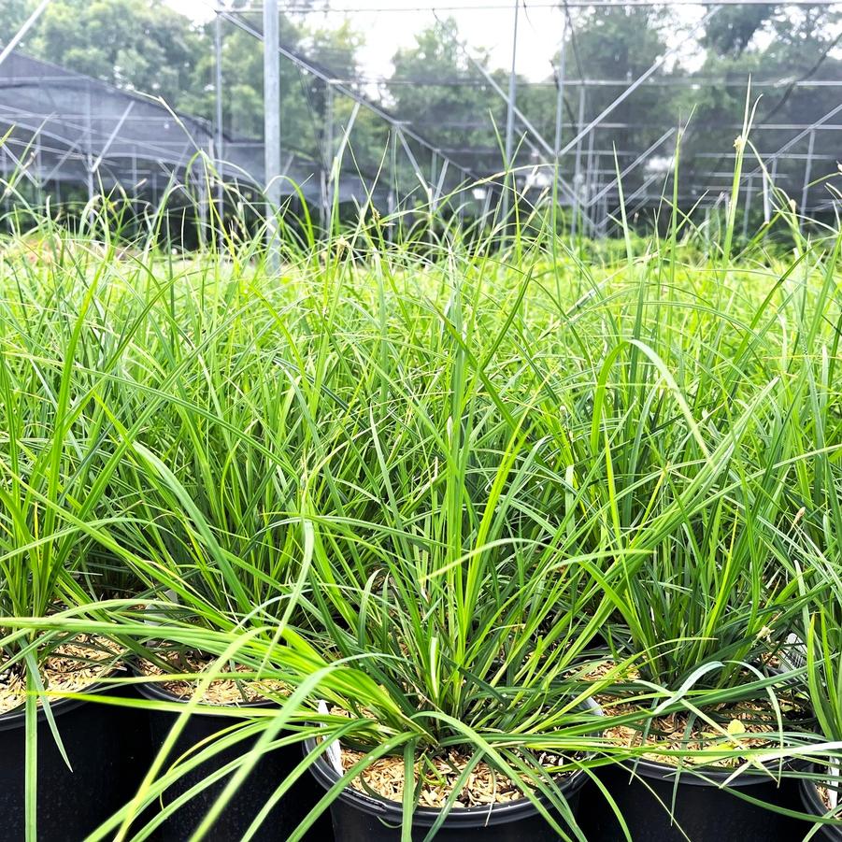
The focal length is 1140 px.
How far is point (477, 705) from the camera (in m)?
1.07
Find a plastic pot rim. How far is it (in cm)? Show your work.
Pixel: (692, 773)
Opposite edges: (606, 767), (792, 767)
Apparent size = 792 - 606 = 186 px
Actual size: about 17.0 cm
Distance from the camera = focal length * actual size / apparent size = 1140 * 17.0 / 186 = 104.2 cm
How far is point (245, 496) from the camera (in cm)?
125.2
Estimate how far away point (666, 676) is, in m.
1.15
